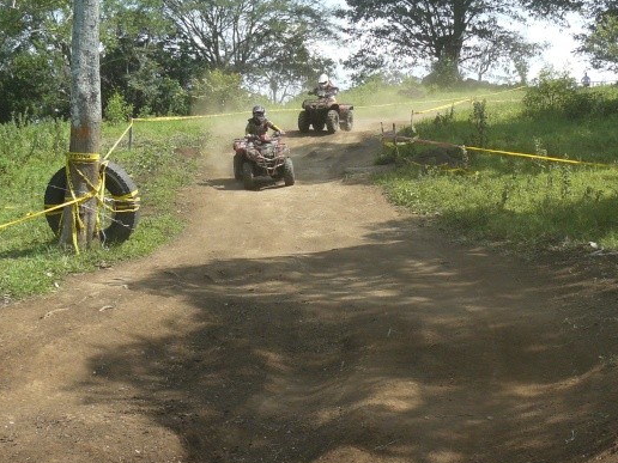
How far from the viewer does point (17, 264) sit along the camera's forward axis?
34.0 feet

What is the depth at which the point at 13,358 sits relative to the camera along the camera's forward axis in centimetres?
759

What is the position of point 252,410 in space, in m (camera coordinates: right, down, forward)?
(-0.44, 1.40, 6.90)

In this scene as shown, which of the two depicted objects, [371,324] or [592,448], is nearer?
[592,448]

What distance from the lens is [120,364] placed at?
7.76 meters

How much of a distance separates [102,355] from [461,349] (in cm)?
315

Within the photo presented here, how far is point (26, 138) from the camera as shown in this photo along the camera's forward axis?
1868 cm

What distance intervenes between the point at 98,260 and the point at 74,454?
5.31m

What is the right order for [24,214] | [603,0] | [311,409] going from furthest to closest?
[603,0] → [24,214] → [311,409]

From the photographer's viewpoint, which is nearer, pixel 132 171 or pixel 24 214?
pixel 24 214

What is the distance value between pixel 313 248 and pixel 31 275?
3.87 meters

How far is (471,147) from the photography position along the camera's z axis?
16610 millimetres

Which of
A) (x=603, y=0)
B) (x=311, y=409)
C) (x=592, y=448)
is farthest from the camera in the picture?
(x=603, y=0)

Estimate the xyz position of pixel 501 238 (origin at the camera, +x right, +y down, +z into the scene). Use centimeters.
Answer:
(261, 10, 1194)

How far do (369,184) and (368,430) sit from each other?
11.2 m

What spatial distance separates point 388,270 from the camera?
1054 centimetres

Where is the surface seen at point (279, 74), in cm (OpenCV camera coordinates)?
(-168, -897, 4995)

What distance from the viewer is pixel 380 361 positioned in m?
7.40

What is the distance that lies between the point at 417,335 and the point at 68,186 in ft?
18.1

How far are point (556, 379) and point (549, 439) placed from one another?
1191 millimetres

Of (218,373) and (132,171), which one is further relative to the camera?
(132,171)

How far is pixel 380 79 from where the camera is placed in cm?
4098

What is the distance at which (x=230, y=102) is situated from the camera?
36886 mm
